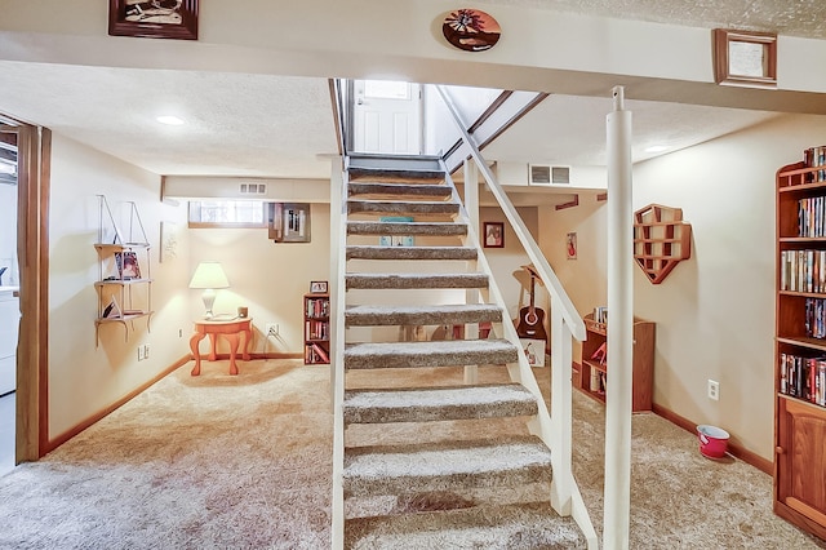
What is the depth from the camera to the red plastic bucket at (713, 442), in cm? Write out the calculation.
Opposite edges: (713, 425), (713, 459)
True span across the line of sight ≈ 21.1 cm
Span in the image = 459 − 425 = 34 px
Focal length ≈ 400 px
Distance = focal length × true span / span in the image = 400 × 21.1 / 34 = 248.2 cm
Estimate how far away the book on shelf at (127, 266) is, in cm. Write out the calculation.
Opposite edges: (124, 251), (130, 279)
True span across the line of sight ≈ 24.9 cm
Span in the image = √((130 − 124)² + (279 − 251)²) = 29 px
Distance = focal length × true span / span in the image = 400 × 24.9 / 29 = 343.4 cm
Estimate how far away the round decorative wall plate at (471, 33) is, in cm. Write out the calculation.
Opposite edges: (442, 31), (501, 31)
True span across the line of sight ≈ 19.8 cm
Span in the image = 501 − 442 = 59 px
Distance = focal length × true span / span in the image = 400 × 19.8 / 59 = 134.2 cm
